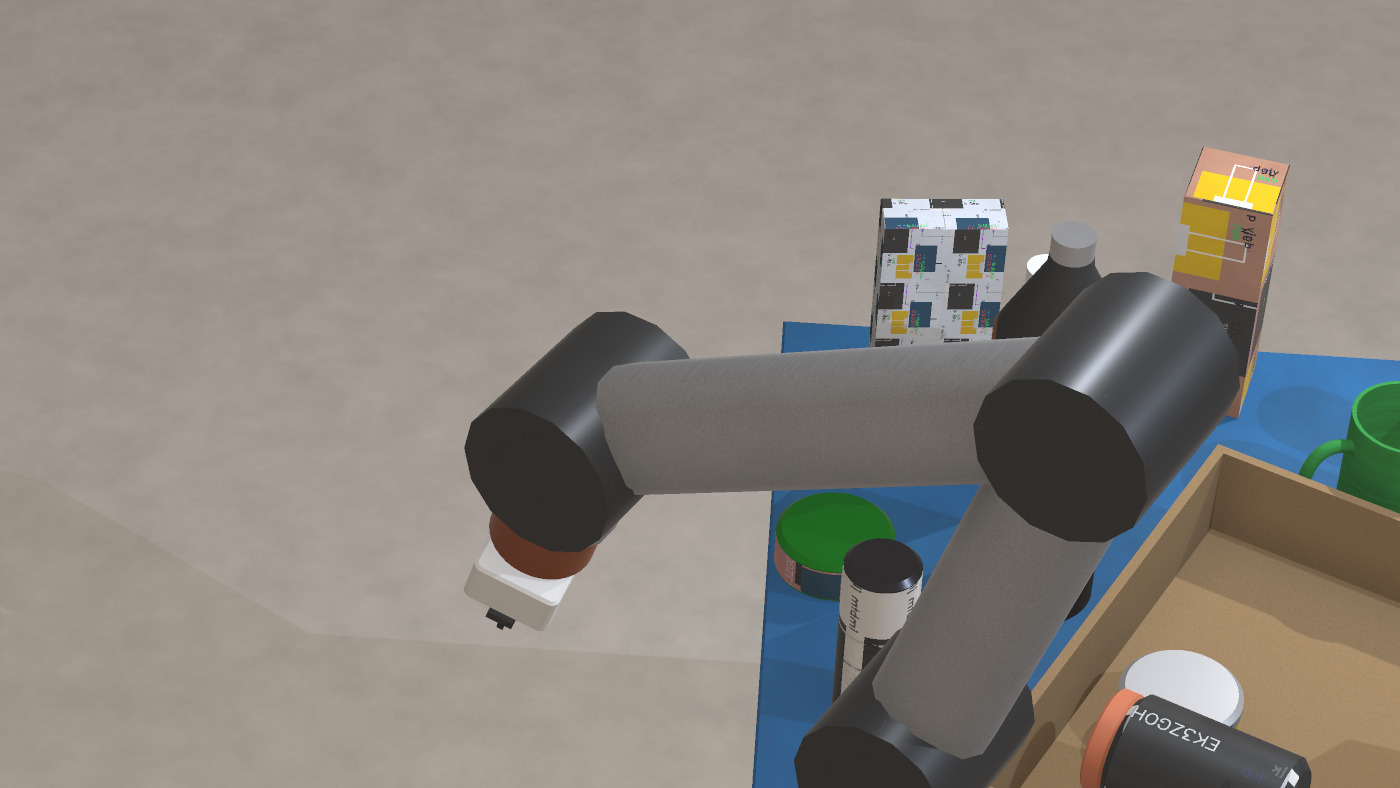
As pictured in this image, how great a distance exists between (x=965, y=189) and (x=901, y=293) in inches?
70.71

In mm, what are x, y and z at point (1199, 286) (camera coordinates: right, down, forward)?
(369, -79, 2615)

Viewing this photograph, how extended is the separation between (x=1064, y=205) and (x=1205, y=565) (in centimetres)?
186.4

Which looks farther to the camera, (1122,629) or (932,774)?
(1122,629)

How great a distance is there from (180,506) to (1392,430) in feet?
5.58

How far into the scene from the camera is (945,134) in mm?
4480

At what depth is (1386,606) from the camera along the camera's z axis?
2.52 m

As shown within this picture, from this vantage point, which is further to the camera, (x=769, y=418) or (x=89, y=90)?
(x=89, y=90)

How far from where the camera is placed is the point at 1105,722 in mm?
2309

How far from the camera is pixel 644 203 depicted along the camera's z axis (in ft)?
14.25

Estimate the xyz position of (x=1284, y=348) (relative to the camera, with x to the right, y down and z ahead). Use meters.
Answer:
(0.688, -0.054, 4.166)

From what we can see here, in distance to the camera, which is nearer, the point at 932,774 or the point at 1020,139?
the point at 932,774

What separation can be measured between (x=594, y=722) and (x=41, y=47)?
1413mm

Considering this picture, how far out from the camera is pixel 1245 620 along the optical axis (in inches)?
98.45

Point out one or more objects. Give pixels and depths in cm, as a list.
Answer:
- jar (1180, 750): 228.6 cm

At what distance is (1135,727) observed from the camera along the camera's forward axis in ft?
7.54

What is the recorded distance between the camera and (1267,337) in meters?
4.18

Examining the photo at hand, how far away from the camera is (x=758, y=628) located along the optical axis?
12.350 ft
